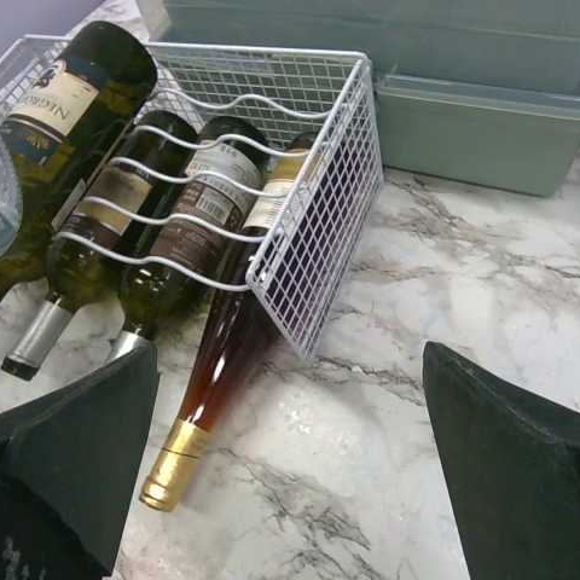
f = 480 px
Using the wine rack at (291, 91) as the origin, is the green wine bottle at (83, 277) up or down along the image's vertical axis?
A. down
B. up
A
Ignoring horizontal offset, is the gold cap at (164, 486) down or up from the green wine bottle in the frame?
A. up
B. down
B
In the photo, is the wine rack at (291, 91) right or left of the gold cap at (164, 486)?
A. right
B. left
A
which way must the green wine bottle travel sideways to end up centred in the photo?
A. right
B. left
A
